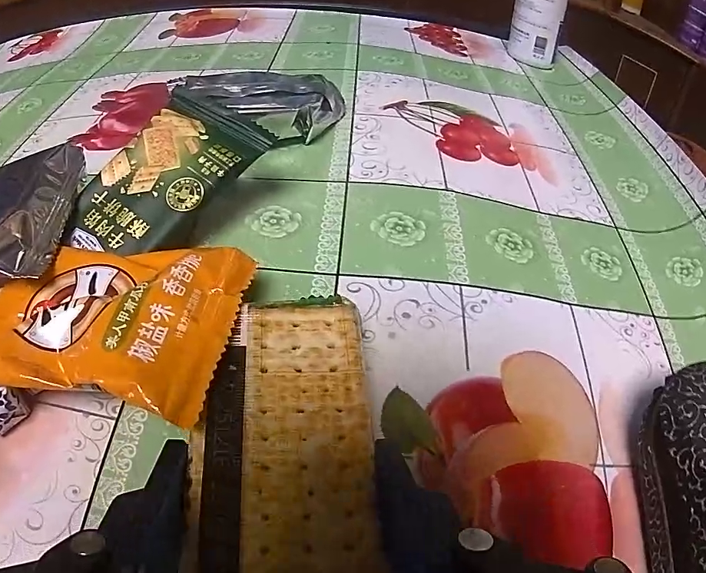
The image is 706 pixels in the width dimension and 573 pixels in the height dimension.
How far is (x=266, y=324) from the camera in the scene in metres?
0.125

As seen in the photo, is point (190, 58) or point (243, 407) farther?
point (190, 58)

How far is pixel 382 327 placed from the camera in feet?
0.515

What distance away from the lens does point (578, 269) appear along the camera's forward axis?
19.1 cm

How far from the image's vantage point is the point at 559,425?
0.455ft

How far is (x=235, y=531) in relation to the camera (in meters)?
0.087

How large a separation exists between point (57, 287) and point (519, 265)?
0.562 ft

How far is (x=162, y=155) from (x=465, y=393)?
5.40 inches

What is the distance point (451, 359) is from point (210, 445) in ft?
0.273

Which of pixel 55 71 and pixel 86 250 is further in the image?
pixel 55 71

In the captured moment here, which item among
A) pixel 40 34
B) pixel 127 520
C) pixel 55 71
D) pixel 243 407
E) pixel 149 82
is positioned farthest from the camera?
pixel 40 34

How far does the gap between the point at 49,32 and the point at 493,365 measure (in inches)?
21.01

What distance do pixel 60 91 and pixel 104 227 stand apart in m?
0.217

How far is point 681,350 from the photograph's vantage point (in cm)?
16.6

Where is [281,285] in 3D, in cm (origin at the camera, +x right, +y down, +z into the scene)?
(-2.5, 0.0, 16.6)

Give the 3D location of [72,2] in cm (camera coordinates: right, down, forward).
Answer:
(-65.0, -73.5, 86.8)

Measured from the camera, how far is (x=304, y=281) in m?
0.168

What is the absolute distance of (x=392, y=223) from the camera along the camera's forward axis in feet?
0.637

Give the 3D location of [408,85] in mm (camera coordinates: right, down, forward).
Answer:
(40, -133, 293)

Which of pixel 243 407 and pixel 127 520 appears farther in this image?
pixel 243 407

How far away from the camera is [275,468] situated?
0.098 metres

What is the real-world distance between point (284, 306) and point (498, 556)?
87 millimetres

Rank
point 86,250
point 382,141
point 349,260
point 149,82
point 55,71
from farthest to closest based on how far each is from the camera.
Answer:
point 55,71 > point 149,82 > point 382,141 > point 349,260 > point 86,250
